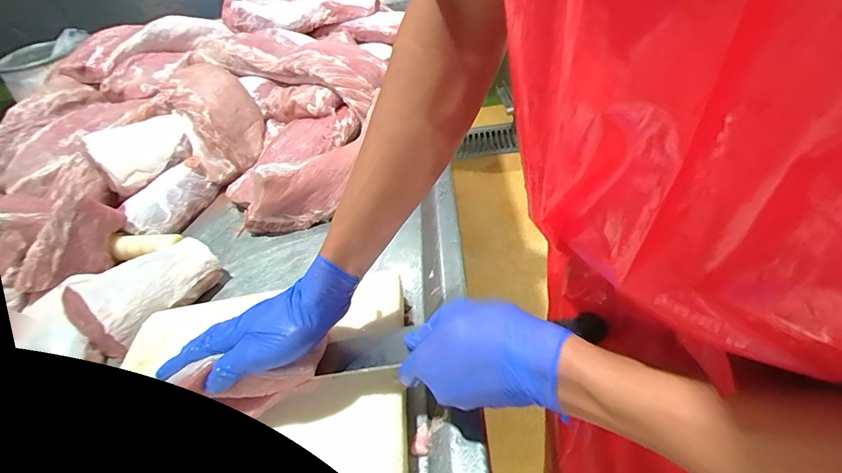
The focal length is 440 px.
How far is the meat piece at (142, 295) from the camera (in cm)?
54.6
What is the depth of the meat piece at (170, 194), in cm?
70.8
